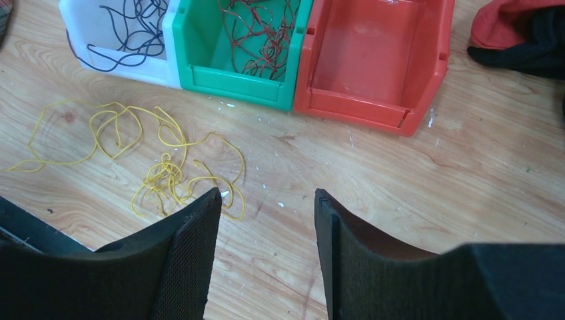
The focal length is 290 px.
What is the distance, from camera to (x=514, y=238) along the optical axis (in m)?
0.278

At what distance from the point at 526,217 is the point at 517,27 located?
185 mm

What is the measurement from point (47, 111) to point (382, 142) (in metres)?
0.396

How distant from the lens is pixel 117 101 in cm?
34.0

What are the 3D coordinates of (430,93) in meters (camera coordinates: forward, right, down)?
(0.243, 0.129, -0.056)

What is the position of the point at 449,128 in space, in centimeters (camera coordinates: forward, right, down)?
(30.2, 18.0, -3.2)

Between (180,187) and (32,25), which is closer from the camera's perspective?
(180,187)

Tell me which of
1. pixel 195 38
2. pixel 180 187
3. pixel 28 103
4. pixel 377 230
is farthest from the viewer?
pixel 28 103

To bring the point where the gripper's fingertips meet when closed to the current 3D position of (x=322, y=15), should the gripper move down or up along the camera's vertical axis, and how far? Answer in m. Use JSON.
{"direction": "up", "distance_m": 0.148}

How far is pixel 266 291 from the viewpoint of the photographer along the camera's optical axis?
28.7 centimetres

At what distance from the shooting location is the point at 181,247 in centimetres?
8.7

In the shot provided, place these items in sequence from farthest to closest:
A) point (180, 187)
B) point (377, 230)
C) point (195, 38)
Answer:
point (180, 187), point (195, 38), point (377, 230)

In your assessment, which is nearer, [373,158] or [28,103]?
[373,158]

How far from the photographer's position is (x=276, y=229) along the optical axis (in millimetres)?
297

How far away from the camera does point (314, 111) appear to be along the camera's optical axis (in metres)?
0.282

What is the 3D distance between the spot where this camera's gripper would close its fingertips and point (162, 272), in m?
0.080

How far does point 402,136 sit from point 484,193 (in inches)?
3.86

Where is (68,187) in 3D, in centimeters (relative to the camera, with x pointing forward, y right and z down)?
(32.5, -24.1, 3.3)

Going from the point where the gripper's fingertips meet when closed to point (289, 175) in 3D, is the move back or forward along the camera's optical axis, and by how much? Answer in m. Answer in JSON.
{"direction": "forward", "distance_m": 0.157}

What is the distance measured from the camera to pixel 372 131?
308 millimetres

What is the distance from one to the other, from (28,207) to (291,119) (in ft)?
1.039

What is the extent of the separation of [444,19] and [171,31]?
0.793ft

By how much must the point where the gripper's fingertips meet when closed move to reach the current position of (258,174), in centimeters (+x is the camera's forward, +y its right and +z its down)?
(16.1, -1.7, -0.2)

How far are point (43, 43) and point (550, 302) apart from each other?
1.629ft

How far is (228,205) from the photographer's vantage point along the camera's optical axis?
305 mm

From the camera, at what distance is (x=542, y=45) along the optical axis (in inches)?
10.09

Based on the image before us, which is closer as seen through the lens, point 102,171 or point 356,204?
point 356,204
